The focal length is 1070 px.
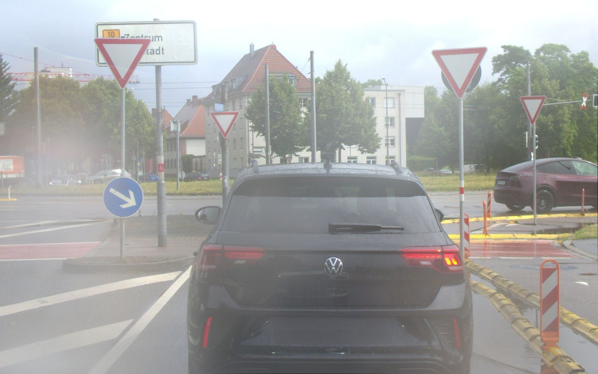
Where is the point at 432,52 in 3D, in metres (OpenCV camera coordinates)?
(2.00, -1.91, 15.70)

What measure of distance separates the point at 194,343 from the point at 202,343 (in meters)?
0.08

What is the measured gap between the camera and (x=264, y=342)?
20.0 feet

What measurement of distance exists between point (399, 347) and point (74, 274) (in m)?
9.99

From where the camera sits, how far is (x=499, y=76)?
15.5 meters

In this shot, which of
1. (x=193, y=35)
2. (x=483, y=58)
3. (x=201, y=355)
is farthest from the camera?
(x=193, y=35)

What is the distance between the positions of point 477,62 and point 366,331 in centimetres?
1012

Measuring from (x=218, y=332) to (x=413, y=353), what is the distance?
1.12 meters

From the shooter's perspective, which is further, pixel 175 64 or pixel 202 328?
pixel 175 64

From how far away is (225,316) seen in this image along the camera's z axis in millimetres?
6115

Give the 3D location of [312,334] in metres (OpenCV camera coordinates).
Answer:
(0.09, 0.85, 6.00)

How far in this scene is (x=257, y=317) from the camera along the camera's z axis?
611 centimetres

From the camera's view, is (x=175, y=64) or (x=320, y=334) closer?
(x=320, y=334)

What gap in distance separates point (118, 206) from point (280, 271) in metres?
9.63

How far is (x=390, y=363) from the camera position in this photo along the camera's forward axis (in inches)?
236

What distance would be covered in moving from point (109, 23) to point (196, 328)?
14.2 metres

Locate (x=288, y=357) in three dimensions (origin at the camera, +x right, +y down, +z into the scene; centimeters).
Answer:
(-5, 98, 604)

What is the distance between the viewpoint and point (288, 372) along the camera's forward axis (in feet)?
19.7

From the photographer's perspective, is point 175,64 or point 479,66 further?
point 175,64

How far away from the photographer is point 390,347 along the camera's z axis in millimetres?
5945

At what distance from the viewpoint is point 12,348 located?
9.07m

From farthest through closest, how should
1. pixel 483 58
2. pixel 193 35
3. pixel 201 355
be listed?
pixel 193 35 > pixel 483 58 > pixel 201 355

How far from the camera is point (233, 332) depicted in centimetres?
606
